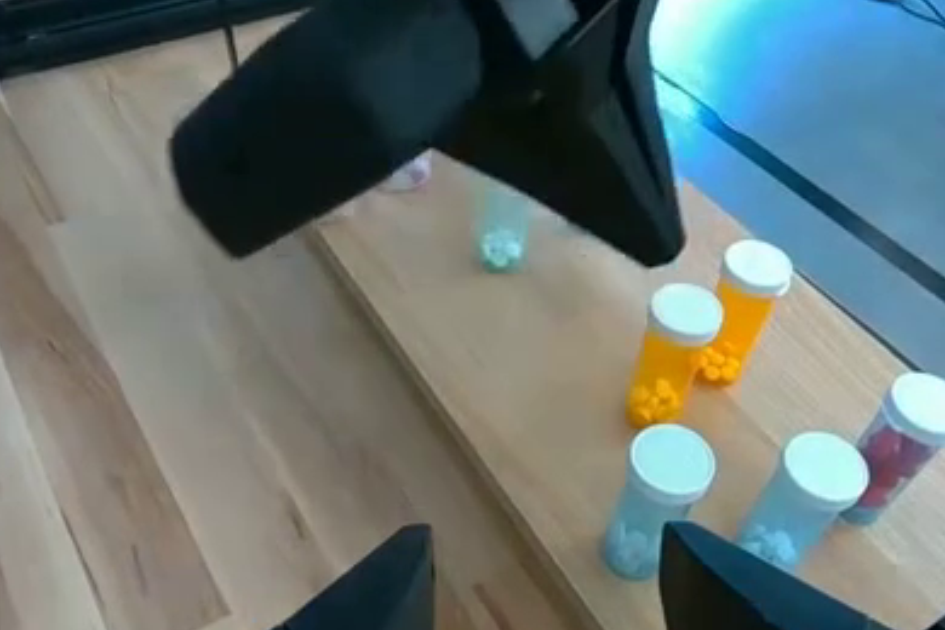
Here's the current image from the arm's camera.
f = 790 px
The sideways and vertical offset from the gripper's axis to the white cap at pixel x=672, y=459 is 4.6 centimetres right and 4.1 centimetres down.
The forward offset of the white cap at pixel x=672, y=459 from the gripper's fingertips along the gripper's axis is 12.7 centimetres.
